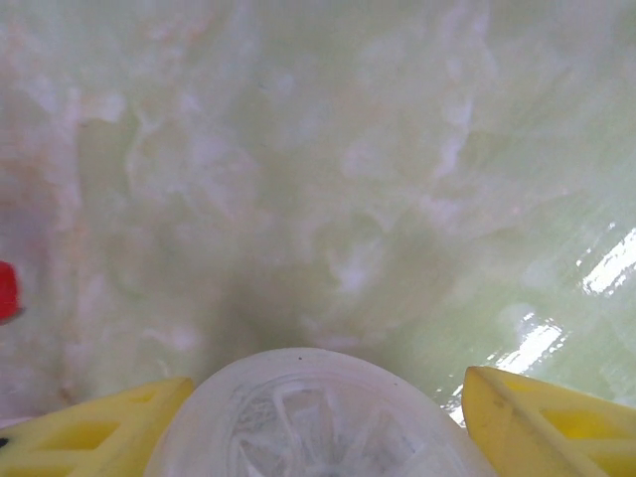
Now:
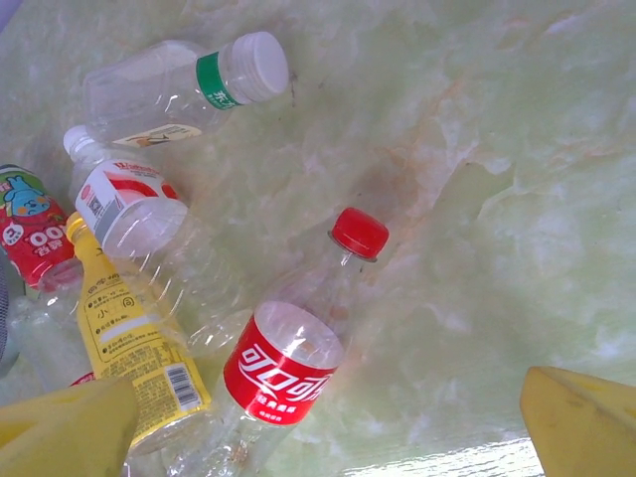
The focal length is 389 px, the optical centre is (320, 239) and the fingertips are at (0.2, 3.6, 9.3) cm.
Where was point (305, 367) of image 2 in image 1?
out of view
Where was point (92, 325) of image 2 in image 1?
out of view
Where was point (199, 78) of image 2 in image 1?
out of view
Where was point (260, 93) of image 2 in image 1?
out of view
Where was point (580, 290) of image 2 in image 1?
[282, 217]
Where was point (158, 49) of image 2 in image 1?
out of view
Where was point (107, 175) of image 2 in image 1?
out of view
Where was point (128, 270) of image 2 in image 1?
out of view
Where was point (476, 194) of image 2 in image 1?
[113, 159]
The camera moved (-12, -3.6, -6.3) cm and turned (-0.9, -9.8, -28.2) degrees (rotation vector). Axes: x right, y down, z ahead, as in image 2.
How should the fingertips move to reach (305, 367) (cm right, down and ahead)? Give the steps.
Match in image 1: out of view, so can't triangulate
Depth ≈ 21.4 cm
Right of the camera = (x − centre x) × depth / focal length = (305 − 320) × 21.4 / 389 = -0.8 cm
Down from the camera = (y − centre y) × depth / focal length = (367 − 239) × 21.4 / 389 = 7.0 cm
Offset = (right, down, depth) − fingertips = (-0.8, 7.0, 21.4) − (0.2, 3.6, 9.3) = (-1.0, 3.4, 12.1) cm
Would closing now pinch that exact spot? no
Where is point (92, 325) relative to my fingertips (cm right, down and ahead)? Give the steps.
Match in image 1: out of view, so can't triangulate
Depth ≈ 28.1 cm
Right of the camera ≈ -16.7 cm
Down from the camera ≈ 6.3 cm
Offset = (right, down, depth) − fingertips = (-16.7, 6.3, 28.1) − (0.2, 3.6, 9.3) = (-16.9, 2.7, 18.8) cm
Would closing now pinch that exact spot? no
